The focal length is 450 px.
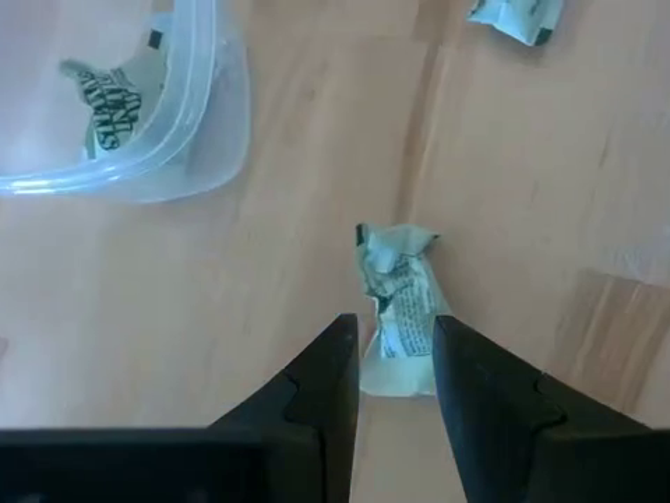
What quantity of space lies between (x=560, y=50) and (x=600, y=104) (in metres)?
0.022

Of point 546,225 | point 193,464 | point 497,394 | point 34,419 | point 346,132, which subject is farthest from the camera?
point 34,419

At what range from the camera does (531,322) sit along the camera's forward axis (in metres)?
0.138

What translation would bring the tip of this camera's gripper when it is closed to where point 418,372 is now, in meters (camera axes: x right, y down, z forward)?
(0.011, 0.018, 0.032)

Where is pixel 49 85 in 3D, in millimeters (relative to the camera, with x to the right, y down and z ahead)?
(-121, -70, 196)

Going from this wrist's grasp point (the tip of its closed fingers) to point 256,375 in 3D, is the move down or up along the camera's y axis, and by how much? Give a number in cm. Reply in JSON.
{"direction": "down", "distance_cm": 2.3}

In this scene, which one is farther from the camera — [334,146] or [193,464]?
[334,146]

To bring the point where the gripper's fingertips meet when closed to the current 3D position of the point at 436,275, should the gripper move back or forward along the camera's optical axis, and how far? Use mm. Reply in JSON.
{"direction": "forward", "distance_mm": 38}

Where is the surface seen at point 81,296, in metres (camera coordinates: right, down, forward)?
(-0.099, 0.018, 0.181)

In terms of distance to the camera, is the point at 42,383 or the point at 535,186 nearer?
the point at 535,186

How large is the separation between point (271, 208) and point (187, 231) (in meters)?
0.034

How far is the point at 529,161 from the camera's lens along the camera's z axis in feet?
0.469

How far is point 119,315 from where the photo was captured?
0.577ft

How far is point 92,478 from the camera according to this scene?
0.120ft

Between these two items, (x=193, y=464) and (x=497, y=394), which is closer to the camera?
(x=193, y=464)

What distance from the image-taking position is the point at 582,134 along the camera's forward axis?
139 millimetres

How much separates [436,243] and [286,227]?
0.053 metres

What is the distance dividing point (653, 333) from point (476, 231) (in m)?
0.060

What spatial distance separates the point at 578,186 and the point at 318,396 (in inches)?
4.51

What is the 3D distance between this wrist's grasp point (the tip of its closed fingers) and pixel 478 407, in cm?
3.5

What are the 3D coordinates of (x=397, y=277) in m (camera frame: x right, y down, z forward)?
(0.020, 0.008, 0.143)

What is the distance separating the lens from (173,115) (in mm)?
116

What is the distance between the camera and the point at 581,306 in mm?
135

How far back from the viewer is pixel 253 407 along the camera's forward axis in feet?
0.210

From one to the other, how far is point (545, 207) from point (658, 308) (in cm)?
4.4

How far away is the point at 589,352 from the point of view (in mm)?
133

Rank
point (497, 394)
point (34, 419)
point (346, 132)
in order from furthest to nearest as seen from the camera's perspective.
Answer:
point (34, 419) > point (346, 132) > point (497, 394)
